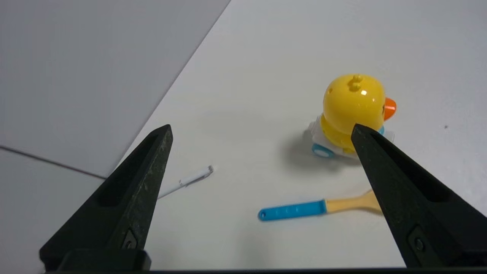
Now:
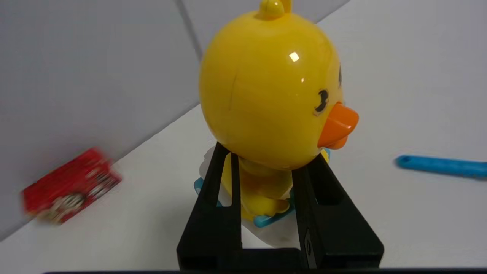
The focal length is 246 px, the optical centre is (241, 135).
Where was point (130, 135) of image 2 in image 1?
[34, 260]
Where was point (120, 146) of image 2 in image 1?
out of view
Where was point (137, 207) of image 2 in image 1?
out of view
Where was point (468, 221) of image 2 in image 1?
[313, 260]
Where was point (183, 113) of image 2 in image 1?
hidden
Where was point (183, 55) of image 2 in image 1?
[48, 177]
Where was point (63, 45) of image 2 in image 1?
out of view
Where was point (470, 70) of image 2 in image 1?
[309, 100]
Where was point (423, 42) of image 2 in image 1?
[272, 75]
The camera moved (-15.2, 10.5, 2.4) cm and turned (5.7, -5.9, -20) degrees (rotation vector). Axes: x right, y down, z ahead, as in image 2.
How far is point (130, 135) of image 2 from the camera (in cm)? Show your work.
In image 1: (34, 260)
Lens distortion: small
Corrected for the turn = (34, 260) rotated by (-5.7, 5.9, 20) degrees = (35, 207)
Disparity in x = 35 - 130 = -95 px
Pixels from centre = 35 - 241 = -206 px
Depth = (focal length * move right - pixels from centre * move ahead) / disparity = (246 * (-15.2) - (-206) * 2.4) / (-95) = (-3739.2 - (-494.4)) / (-95) = -3244.8 / (-95) = 34.2 cm
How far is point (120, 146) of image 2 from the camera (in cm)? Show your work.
In image 1: out of view, so can't triangulate
Estimated depth: about 33.4 cm
